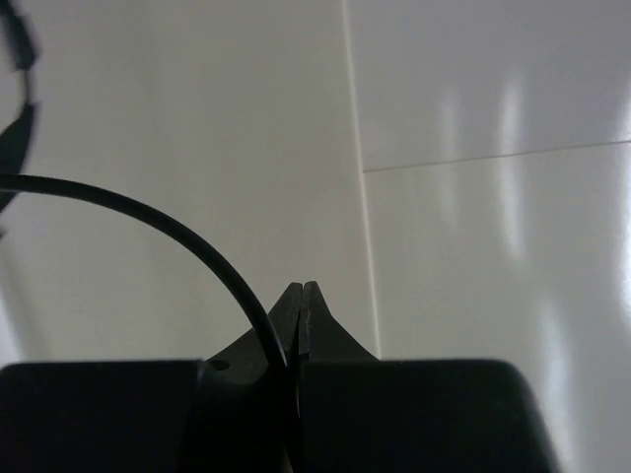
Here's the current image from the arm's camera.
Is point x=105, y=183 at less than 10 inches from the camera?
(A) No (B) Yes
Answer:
(A) No
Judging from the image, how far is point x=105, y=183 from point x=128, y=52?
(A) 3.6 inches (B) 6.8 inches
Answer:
(B) 6.8 inches
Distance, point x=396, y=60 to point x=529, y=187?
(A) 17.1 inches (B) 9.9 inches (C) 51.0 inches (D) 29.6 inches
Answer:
(B) 9.9 inches
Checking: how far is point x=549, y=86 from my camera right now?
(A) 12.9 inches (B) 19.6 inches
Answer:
(B) 19.6 inches
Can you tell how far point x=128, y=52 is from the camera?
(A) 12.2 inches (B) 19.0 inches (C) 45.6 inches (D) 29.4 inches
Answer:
(B) 19.0 inches
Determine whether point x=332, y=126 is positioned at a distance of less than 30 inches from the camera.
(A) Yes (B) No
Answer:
(A) Yes
